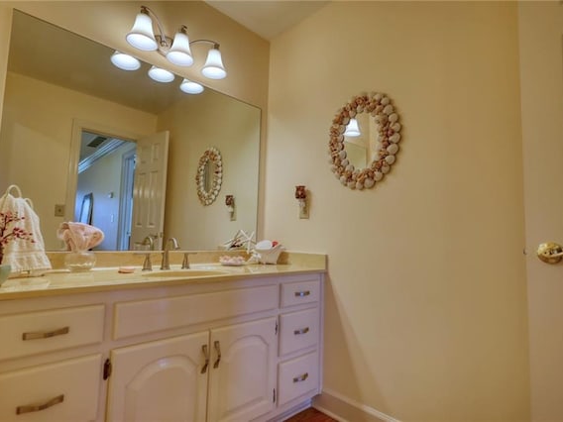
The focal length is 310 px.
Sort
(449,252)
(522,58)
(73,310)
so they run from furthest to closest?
(449,252), (522,58), (73,310)

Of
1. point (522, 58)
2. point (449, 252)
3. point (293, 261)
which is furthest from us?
point (293, 261)

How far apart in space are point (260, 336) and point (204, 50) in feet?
5.91

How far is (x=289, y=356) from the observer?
66.0 inches

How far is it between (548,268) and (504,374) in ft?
1.65

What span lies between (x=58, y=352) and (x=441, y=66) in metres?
1.94

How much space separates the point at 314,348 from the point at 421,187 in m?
1.07

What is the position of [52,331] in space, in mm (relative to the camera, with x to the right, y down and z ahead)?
(-704, 369, 930)

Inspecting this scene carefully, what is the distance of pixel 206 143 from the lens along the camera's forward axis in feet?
6.91

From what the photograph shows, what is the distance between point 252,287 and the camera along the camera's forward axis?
1511mm

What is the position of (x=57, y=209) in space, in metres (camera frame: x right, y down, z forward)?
(-1.07, -0.01, 1.45)

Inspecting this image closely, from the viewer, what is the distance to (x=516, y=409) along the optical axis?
124 cm

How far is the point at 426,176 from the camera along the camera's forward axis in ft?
5.04

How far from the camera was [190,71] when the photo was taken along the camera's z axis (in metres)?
1.97

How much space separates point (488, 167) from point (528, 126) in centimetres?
24

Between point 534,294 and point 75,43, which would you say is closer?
point 534,294

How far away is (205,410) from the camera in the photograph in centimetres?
130

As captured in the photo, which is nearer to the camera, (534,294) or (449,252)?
(534,294)

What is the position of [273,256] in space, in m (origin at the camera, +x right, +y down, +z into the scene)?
(-0.06, 0.29, 2.04)

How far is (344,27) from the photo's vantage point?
1976 millimetres

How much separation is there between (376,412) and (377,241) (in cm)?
87

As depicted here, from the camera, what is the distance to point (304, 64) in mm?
2188

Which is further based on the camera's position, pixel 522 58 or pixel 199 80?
pixel 199 80
